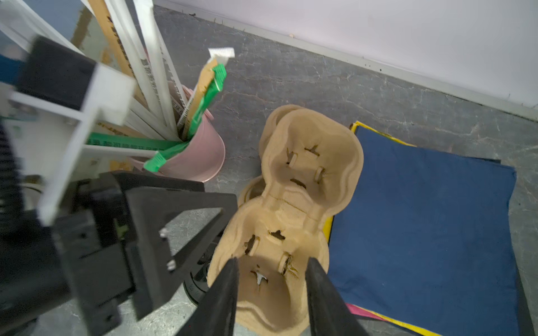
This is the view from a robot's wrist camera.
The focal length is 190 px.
To reach the cardboard cup carrier at 308,174, the hand has to go right.
Distance from the fingertips to the pink cup at 197,157: 167 millimetres.
